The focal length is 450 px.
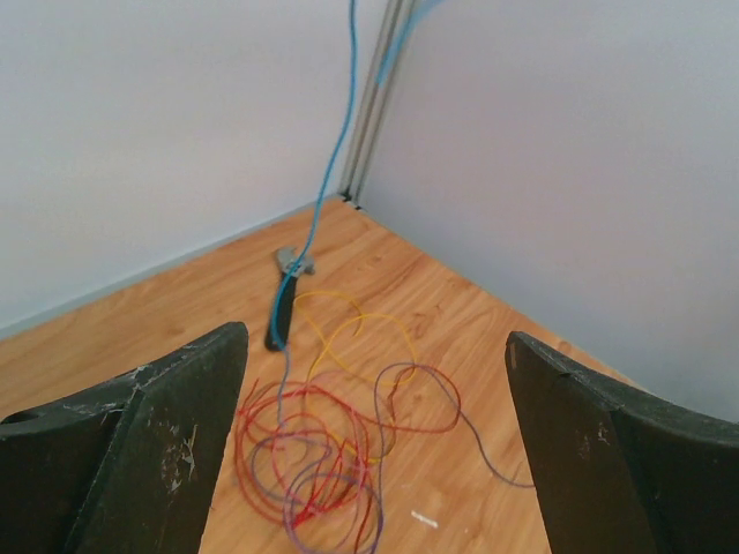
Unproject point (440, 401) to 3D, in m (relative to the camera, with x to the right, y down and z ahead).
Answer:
(0.074, 0.138, 0.520)

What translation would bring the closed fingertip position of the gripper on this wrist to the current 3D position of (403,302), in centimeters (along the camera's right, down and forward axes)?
(3.9, 1.2, 48.7)

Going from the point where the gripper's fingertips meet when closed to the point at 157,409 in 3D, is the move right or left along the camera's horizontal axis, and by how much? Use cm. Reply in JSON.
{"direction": "left", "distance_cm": 4.4}

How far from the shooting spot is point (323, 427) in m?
0.453

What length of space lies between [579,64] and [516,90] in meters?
0.087

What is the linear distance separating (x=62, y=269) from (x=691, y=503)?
1.823ft

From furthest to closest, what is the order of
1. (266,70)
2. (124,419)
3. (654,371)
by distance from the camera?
(654,371)
(266,70)
(124,419)

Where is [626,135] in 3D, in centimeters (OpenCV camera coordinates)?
(32.7, -19.0, 58.4)

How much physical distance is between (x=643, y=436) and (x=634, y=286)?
667mm

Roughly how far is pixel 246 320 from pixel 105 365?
15.1cm

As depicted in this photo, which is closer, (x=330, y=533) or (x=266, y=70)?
(x=330, y=533)

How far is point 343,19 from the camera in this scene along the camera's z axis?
0.608 meters

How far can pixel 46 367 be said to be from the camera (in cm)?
41.8

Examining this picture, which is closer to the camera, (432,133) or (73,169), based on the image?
(73,169)

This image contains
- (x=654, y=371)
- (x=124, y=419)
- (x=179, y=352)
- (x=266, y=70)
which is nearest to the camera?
(x=124, y=419)

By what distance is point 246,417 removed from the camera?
0.437 metres

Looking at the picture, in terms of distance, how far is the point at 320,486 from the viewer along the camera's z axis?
1.332 feet

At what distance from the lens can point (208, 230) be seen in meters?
0.623

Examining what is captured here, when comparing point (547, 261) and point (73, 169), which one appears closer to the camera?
point (73, 169)

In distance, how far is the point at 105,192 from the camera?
46.0 centimetres

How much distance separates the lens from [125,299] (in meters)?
0.504

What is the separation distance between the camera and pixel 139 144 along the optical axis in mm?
461

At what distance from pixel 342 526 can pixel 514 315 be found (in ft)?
1.370

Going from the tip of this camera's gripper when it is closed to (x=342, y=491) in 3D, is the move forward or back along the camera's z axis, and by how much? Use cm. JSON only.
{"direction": "forward", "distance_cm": 25.8}

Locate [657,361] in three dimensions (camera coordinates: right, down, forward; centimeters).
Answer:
(42.3, 12.1, 67.1)

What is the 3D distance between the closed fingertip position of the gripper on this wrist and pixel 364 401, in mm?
359

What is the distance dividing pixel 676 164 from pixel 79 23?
654mm
